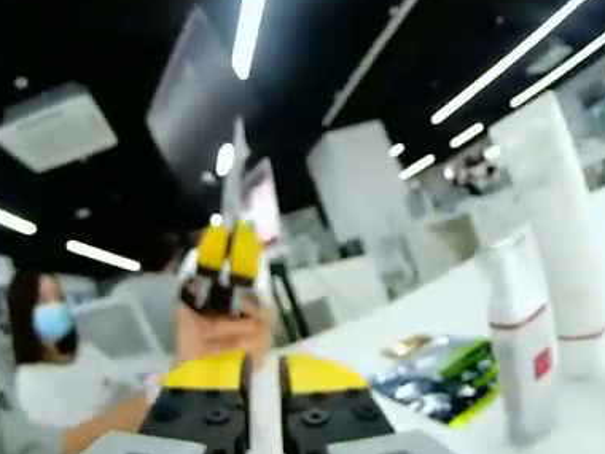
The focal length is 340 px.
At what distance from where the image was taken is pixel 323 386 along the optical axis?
3.42 inches

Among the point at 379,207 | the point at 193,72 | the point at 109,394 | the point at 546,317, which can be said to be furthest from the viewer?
the point at 379,207

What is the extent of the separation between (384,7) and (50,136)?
3.422 meters

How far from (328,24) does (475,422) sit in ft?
11.238

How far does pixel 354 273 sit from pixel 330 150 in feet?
9.714

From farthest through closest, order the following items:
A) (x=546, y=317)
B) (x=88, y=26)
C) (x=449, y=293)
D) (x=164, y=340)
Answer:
1. (x=88, y=26)
2. (x=164, y=340)
3. (x=449, y=293)
4. (x=546, y=317)

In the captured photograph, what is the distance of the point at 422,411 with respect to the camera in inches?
9.46

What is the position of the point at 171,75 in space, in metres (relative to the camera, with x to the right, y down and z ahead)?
(-0.421, -0.493, 0.965)

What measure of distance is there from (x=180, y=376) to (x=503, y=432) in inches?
8.22

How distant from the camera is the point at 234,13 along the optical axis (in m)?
2.349

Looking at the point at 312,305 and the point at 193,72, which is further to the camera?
the point at 312,305

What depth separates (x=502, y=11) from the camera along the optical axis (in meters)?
2.976

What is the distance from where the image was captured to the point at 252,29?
7.079ft

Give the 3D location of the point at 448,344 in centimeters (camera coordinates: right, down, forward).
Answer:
(17.1, 13.7, 35.2)

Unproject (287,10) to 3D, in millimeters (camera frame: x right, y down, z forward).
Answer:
(-90, -1900, 2546)

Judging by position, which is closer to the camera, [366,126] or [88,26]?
[88,26]

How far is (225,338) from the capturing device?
0.952ft

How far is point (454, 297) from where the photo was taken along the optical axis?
1.759 ft

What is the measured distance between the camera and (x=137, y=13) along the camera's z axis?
1.964 m

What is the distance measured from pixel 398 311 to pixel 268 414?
34.7cm

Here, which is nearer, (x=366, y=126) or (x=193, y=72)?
(x=193, y=72)

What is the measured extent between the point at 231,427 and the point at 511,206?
2985 millimetres

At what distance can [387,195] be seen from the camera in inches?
186.47
